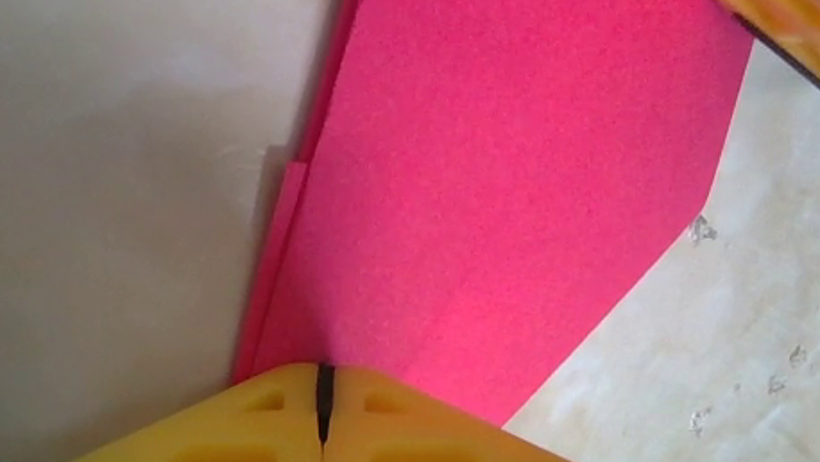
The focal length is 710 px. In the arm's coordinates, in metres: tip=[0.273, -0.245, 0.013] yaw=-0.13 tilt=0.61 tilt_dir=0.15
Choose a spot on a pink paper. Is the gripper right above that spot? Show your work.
Pink paper: at (518, 131)
Spot straight below the gripper: (314, 396)
Offset right in the picture ~ 0.032 m
Offset up in the picture ~ 0.033 m
Picture right, in the arm's axes = (cos(yaw), sin(yaw)) = (cos(-0.13), sin(-0.13)) = (0.992, -0.130)
Picture up, in the arm's axes = (-sin(yaw), cos(yaw)) = (0.130, 0.992)
Move = offset right * picture right + offset up * picture up = 0.032 * (0.992, -0.130) + 0.033 * (0.130, 0.992) = (0.036, 0.029) m
Goal = tip + move = (0.273, -0.245) + (0.036, 0.029) = (0.309, -0.216) m
Distance to move = sqrt(0.036**2 + 0.029**2) = 0.046 m
Lined up (within 0.02 m)? 0.046 >= 0.02, so no
